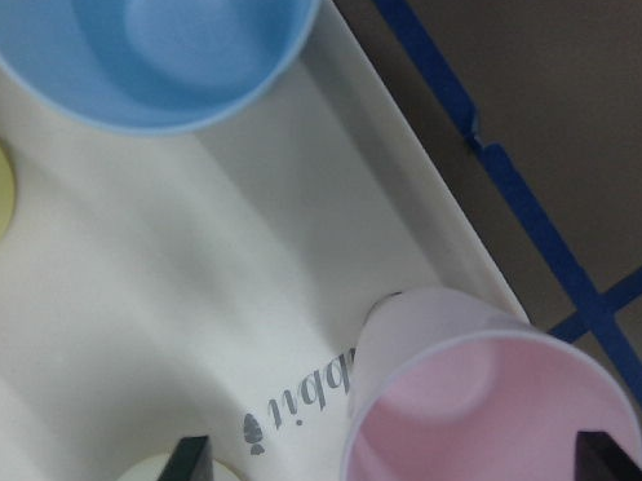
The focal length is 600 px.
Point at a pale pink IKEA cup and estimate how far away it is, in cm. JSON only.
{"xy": [473, 404], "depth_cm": 23.2}
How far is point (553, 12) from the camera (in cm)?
21.5
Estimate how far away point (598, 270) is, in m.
0.23
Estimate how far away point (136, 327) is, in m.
0.22
